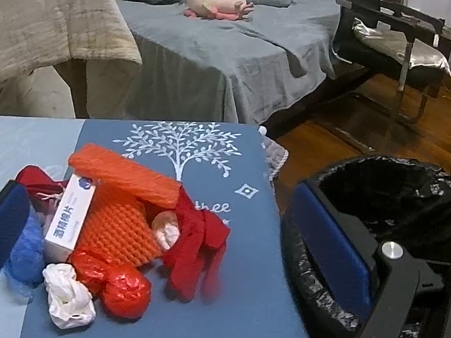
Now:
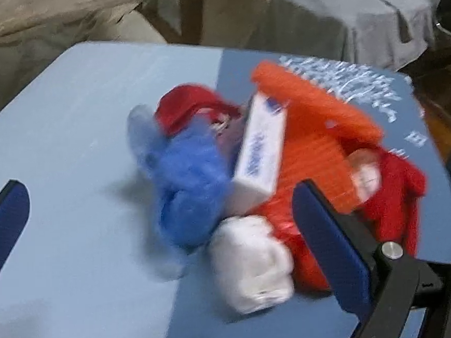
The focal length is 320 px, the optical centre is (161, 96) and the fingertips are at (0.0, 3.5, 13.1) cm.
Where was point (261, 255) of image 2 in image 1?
[64, 290]
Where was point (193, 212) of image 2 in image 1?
[22, 261]
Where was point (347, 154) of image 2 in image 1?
[154, 215]
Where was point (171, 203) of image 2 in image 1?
[9, 254]
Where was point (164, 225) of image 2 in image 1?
[8, 268]
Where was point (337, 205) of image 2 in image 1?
[137, 255]
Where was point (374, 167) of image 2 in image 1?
[176, 225]
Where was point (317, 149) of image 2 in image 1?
[123, 213]
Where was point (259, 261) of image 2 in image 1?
[63, 294]
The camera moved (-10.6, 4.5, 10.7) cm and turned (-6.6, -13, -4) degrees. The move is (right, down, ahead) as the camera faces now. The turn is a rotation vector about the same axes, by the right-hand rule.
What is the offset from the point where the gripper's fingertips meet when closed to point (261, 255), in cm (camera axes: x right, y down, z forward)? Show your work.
In image 1: (64, 290)
Lens distortion: too large to triangulate
Depth ≈ 17.9 cm
Right of the camera ≈ 6.4 cm
Down from the camera ≈ 10.1 cm
From the fingertips = (right, down, depth) - fingertips = (6.4, 10.1, 17.9) - (0.0, 3.5, 13.1) = (6.4, 6.6, 4.8) cm
Between the fingers? no
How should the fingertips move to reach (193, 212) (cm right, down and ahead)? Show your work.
In image 1: (22, 261)
Lens distortion: too large to triangulate
Depth ≈ 20.6 cm
Right of the camera ≈ 2.2 cm
Down from the camera ≈ 7.8 cm
From the fingertips = (right, down, depth) - fingertips = (2.2, 7.8, 20.6) - (0.0, 3.5, 13.1) = (2.2, 4.3, 7.5) cm
Between the fingers? no
